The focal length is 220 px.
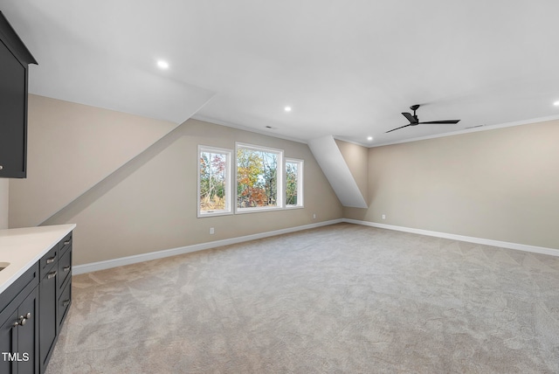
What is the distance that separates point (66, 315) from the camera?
211 cm

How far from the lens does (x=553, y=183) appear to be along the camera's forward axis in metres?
4.22

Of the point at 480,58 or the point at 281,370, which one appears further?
the point at 480,58

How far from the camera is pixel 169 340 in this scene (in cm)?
183

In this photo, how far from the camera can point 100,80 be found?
259cm

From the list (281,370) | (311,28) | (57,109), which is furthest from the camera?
(57,109)

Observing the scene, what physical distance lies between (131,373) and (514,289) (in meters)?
4.15

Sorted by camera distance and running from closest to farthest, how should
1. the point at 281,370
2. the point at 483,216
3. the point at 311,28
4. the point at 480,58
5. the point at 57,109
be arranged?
the point at 281,370 < the point at 311,28 < the point at 480,58 < the point at 57,109 < the point at 483,216

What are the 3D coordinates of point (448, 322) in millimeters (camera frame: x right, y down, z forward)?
(1605, 1290, 2111)

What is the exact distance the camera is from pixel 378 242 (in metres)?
5.02

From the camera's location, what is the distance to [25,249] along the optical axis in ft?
4.68

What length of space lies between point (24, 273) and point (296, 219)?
530cm

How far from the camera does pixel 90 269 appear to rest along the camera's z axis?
320cm

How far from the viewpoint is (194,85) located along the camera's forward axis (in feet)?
9.48

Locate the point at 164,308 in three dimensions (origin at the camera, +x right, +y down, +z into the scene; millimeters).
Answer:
(-1185, 1257, 2293)

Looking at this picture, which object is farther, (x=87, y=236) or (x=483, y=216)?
(x=483, y=216)

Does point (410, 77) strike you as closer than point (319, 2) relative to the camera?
No

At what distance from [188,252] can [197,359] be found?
2673mm

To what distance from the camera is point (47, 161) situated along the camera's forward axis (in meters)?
2.72

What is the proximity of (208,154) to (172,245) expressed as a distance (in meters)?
1.86

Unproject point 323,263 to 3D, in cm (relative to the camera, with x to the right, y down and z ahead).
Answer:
(73, 127, 369)

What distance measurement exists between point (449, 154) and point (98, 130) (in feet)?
23.4

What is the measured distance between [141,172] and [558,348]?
5087 millimetres
